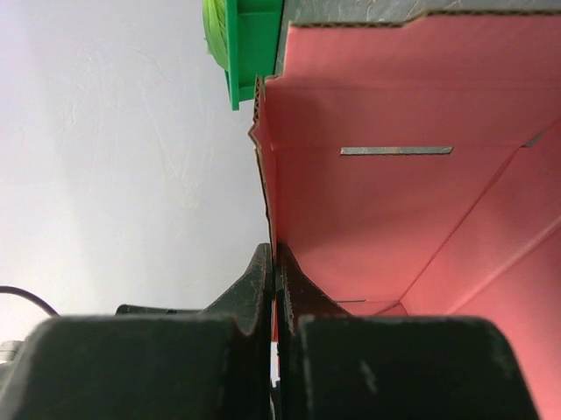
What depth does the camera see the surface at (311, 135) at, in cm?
10.0 cm.
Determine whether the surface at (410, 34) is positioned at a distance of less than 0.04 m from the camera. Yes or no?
No.
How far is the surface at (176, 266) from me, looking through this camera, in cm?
72.5 cm.
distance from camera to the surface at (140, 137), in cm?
66.7 cm.
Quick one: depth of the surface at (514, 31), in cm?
7.7 cm.
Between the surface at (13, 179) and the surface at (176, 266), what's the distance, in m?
0.347 m.
